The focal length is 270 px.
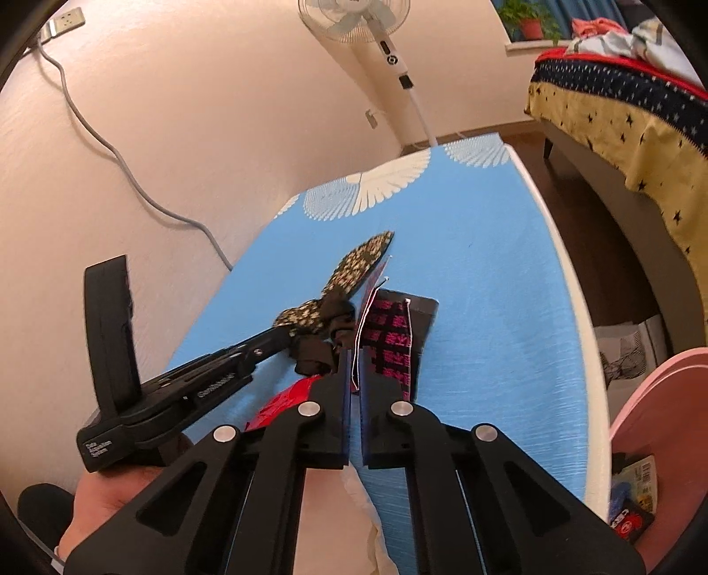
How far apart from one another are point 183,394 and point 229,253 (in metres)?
0.390

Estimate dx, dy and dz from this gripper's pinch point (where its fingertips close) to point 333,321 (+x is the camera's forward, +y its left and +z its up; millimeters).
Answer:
(80, 17, 13)

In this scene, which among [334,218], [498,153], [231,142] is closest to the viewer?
[498,153]

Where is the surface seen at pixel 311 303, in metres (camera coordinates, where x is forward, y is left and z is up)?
(0.239, 0.037, -0.011)

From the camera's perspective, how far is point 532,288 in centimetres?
16.1

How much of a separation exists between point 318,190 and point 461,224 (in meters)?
0.360

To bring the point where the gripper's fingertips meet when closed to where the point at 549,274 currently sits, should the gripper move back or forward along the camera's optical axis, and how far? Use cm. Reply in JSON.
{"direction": "forward", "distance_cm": 2.8}

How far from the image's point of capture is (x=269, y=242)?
1.501 feet

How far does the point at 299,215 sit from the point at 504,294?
1.328 feet

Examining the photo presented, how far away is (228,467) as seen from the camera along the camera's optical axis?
0.052m

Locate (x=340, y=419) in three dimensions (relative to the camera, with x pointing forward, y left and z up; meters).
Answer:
(0.075, 0.004, -0.039)

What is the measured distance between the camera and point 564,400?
102mm

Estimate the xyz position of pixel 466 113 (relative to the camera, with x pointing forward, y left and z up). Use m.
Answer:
(1.086, -0.576, 0.903)

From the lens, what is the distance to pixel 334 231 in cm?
37.8

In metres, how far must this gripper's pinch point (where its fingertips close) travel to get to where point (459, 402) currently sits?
0.069

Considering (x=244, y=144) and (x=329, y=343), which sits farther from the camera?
(x=244, y=144)

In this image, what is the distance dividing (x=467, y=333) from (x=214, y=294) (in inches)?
15.69

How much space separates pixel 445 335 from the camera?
179 mm

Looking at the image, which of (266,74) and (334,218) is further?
(266,74)

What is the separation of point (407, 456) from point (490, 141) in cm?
44.6

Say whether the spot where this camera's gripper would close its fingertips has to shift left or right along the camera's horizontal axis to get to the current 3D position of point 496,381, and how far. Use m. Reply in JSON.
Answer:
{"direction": "right", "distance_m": 0.083}

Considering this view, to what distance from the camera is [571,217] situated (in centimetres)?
60.9

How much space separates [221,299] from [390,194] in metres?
0.302

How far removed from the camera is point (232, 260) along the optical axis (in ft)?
1.491

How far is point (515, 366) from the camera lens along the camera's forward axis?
13.6 centimetres

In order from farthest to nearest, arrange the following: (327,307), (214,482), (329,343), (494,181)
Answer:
(494,181) → (327,307) → (329,343) → (214,482)
